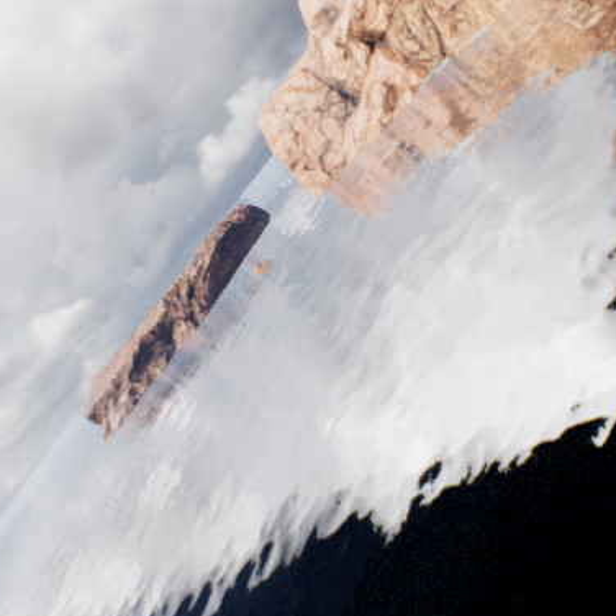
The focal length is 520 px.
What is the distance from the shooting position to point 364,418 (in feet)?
178

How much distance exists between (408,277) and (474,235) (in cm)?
1054

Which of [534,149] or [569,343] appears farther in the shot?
[534,149]

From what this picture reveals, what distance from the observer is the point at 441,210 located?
6843 cm

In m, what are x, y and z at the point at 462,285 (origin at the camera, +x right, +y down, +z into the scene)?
(15.77, -2.50, 53.04)

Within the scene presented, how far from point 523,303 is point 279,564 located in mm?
32423

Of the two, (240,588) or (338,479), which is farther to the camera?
(240,588)

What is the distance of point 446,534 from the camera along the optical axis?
36873mm

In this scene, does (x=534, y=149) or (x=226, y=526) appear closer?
(x=534, y=149)

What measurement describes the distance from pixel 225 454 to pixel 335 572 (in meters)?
40.5

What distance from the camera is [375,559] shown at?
41.4m

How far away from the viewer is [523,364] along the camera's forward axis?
39510mm

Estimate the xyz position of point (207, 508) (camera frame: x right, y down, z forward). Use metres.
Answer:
(-13.41, 26.36, 75.50)

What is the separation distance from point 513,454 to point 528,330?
1015cm

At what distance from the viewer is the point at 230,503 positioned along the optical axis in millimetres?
69963

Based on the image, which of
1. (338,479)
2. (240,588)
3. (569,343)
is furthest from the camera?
(240,588)

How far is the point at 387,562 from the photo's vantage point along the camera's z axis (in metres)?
40.2

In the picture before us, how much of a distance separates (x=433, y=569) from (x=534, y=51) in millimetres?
71911

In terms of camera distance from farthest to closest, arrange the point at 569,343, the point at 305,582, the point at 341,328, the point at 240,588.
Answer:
the point at 341,328, the point at 240,588, the point at 305,582, the point at 569,343

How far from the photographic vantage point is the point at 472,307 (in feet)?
162

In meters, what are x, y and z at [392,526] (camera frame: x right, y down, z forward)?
(6.40, 15.96, 41.85)

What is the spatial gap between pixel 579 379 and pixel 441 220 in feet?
118

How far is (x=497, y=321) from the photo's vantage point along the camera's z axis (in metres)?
45.0
